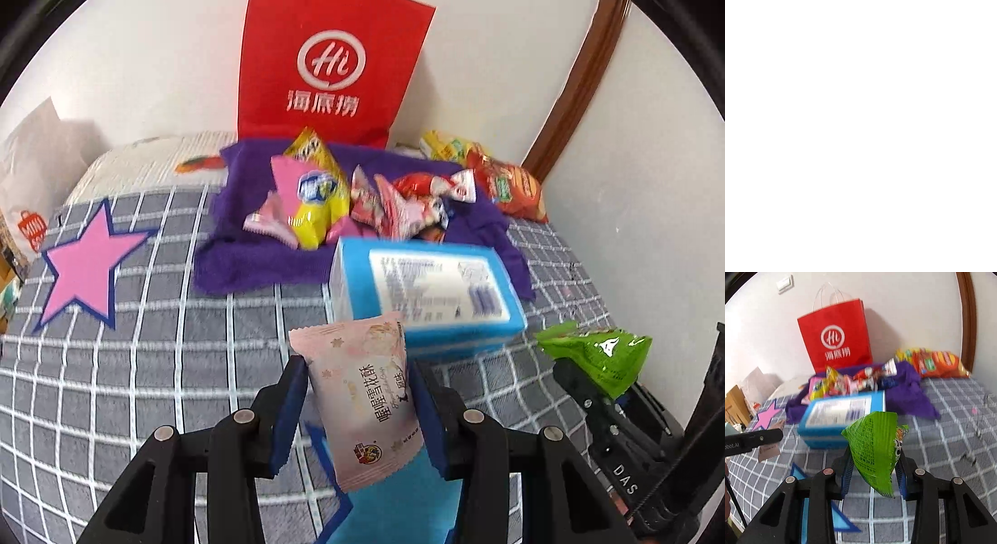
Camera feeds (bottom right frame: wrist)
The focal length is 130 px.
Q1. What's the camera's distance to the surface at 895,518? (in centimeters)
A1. 11.2

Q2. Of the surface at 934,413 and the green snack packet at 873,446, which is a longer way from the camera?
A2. surface at 934,413

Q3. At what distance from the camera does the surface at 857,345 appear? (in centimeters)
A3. 40.1

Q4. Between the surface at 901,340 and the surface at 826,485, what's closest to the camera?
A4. surface at 826,485

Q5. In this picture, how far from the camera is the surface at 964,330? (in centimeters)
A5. 37.7

